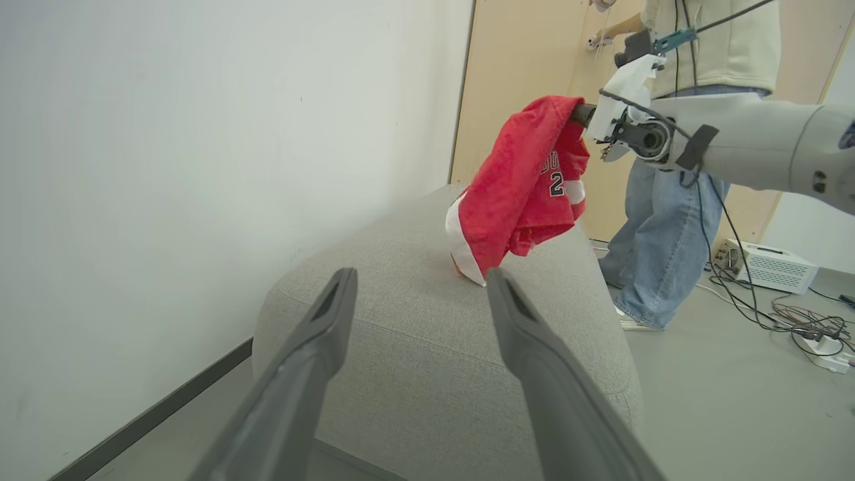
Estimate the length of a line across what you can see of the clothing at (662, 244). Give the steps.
Real span ≈ 27.6 cm
Opposite edges: (619, 230), (707, 260)
Span in the image = √((707 − 619)² + (260 − 230)²) = 93 px
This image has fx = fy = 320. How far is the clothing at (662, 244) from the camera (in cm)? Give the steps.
Depth = focal length × real span / span in the image = 320 × 27.6 / 93 = 95.0 cm
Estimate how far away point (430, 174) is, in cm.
176.8
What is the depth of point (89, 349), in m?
0.478
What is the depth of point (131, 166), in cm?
49.0
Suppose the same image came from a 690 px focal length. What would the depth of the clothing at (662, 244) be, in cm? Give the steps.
Depth = focal length × real span / span in the image = 690 × 27.6 / 93 = 204.8 cm
